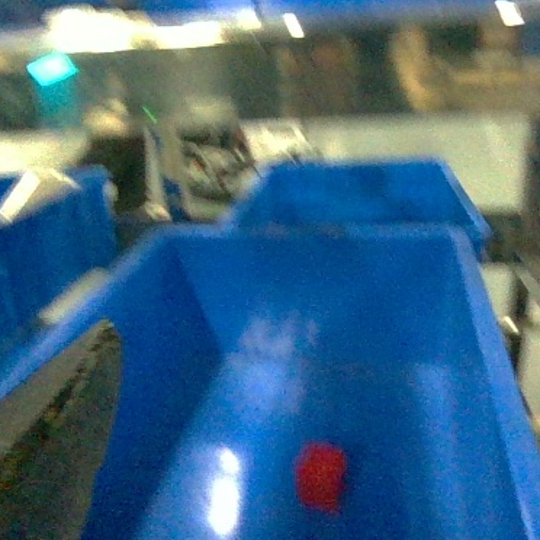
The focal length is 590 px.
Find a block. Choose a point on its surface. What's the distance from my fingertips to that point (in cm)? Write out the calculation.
Where the fingertips would meet: pixel (350, 346), depth ≈ 10.1 cm
Block: pixel (321, 478), depth ≈ 48.9 cm
Forward = object depth - fingertip depth = 48.9 - 10.1 = 38.8 cm
Right of the fingertips ≈ 1.0 cm
Down from the fingertips ≈ 19.9 cm
Total distance = √(forward² + right² + down²) = √(38.8² + 1.0² + 19.9²) = 43.6 cm
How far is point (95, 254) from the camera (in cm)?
106.4
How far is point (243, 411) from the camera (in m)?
0.630
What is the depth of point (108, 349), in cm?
9.0
